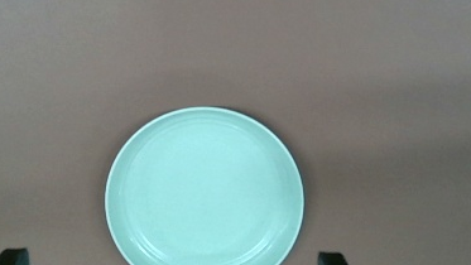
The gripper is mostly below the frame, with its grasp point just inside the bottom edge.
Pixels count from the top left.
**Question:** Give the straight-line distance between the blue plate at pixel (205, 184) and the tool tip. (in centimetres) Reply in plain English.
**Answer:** 34.6 cm.

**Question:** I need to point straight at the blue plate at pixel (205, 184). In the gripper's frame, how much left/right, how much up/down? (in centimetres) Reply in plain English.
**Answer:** Shift 0.9 cm right and 8.3 cm down.

